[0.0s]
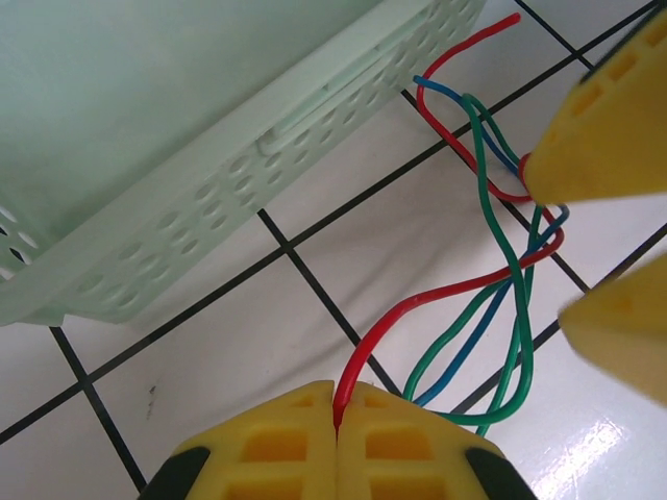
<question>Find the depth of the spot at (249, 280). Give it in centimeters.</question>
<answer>18.2 centimeters</answer>
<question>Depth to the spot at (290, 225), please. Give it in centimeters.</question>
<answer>19.1 centimeters</answer>
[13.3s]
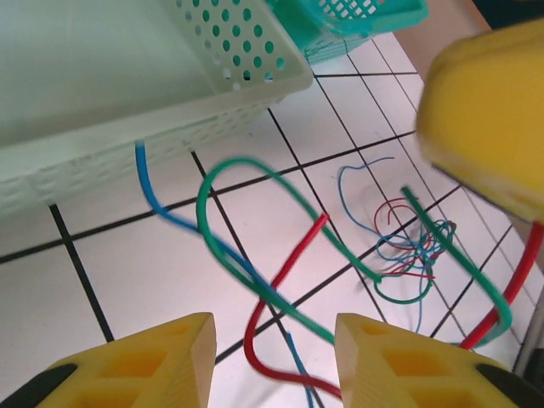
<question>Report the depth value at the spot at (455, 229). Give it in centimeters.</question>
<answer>39.1 centimeters</answer>
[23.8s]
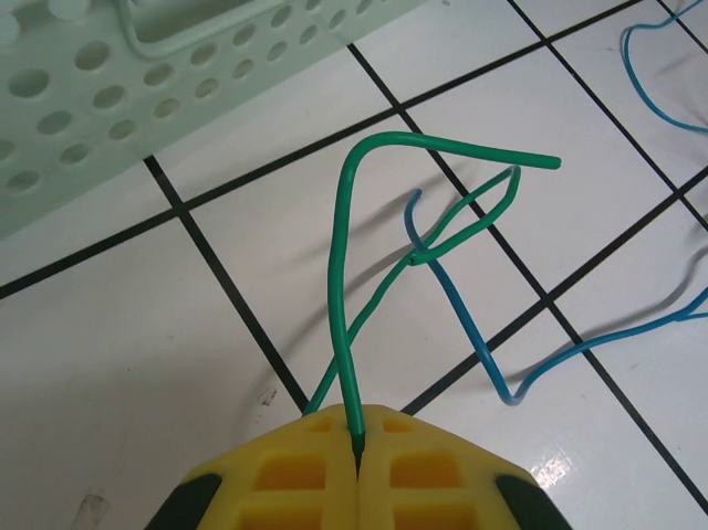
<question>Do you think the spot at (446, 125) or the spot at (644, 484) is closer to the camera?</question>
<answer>the spot at (644, 484)</answer>
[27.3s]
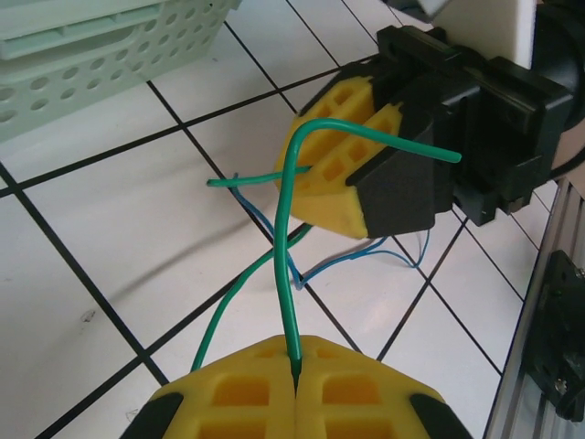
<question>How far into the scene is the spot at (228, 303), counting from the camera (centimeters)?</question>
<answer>20.0 centimeters</answer>
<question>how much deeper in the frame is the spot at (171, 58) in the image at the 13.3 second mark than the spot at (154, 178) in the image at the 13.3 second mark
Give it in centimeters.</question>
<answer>4.7 centimeters</answer>
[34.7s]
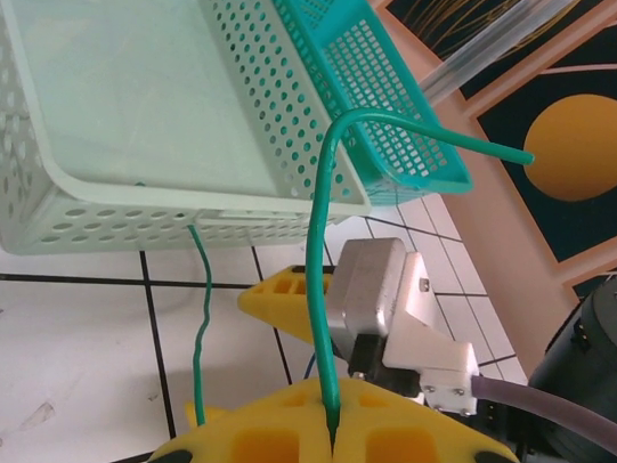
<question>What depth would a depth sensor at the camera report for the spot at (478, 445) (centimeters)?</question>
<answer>6.4 centimeters</answer>
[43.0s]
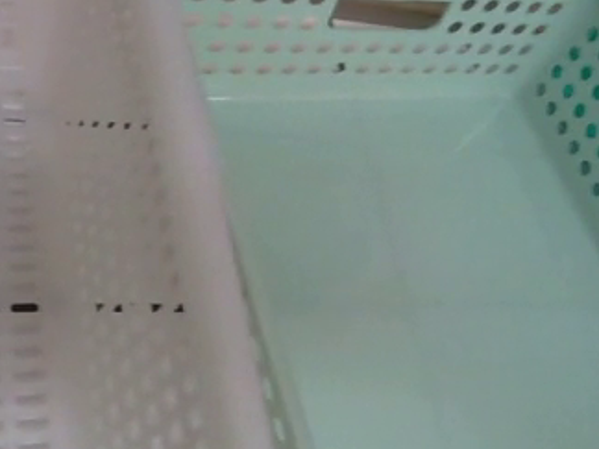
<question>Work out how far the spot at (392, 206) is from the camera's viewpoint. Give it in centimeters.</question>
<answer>38.7 centimeters</answer>
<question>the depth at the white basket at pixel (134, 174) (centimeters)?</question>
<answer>25.7 centimeters</answer>
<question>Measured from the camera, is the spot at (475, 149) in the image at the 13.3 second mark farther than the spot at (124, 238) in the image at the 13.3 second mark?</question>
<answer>no</answer>
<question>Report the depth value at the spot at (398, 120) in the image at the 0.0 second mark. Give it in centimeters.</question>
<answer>21.2 centimeters</answer>
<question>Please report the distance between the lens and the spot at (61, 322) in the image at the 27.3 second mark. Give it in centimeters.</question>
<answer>15.7 centimeters</answer>
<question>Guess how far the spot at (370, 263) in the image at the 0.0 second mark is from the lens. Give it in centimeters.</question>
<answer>18.8 centimeters</answer>
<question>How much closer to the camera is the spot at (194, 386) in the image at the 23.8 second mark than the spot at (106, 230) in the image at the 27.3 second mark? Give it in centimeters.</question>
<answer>5.0 centimeters</answer>
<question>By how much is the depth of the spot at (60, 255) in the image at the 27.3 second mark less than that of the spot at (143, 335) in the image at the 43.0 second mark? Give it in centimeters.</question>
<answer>6.5 centimeters</answer>
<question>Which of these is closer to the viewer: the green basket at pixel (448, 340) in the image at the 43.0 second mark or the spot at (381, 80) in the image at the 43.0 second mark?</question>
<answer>the green basket at pixel (448, 340) in the image at the 43.0 second mark</answer>
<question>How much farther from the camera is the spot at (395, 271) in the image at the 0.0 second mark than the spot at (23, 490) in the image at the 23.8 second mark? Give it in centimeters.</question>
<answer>7.1 centimeters</answer>
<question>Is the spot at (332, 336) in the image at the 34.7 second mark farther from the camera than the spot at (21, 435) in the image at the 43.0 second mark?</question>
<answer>no</answer>
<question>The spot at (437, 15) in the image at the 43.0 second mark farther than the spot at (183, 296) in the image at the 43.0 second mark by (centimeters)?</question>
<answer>19.9 centimeters</answer>
